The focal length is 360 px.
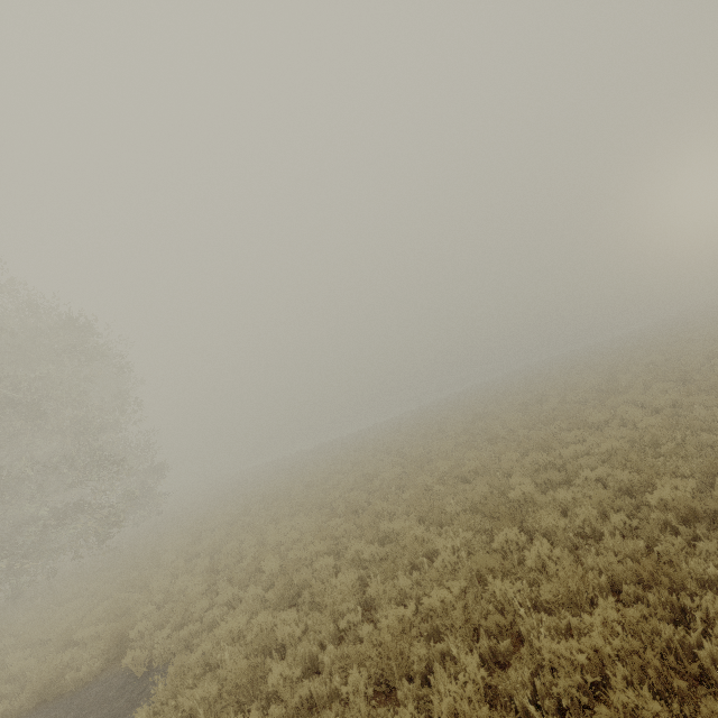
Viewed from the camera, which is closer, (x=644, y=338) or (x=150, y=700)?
(x=150, y=700)

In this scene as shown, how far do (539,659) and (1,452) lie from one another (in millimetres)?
31415

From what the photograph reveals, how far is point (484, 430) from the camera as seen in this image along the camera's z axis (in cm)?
1889

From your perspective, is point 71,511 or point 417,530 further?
point 71,511

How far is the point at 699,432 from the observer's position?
29.6ft

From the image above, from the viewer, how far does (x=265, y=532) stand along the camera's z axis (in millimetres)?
14758

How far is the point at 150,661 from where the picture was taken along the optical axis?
8367 mm

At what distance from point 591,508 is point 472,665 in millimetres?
4070

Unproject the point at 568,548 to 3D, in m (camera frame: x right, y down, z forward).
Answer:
(3.88, 3.50, 6.66)

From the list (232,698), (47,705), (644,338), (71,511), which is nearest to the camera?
(232,698)

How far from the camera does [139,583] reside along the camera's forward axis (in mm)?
13062

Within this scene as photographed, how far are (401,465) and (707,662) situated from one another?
14092 millimetres

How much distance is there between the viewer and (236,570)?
37.2 feet

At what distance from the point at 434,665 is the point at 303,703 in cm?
216

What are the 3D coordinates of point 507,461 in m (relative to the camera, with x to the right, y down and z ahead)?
(5.08, 3.50, 12.26)

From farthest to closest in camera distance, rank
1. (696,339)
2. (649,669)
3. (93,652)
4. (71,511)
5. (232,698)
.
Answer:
(696,339) → (71,511) → (93,652) → (232,698) → (649,669)

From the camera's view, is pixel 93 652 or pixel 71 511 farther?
pixel 71 511

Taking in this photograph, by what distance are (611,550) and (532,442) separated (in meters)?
7.35

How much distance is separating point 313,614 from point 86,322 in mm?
22170

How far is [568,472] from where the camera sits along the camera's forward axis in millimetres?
9266

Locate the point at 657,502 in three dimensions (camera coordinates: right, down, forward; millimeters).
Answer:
(5423, 2595, 6512)

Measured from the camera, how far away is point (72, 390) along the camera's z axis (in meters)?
18.4
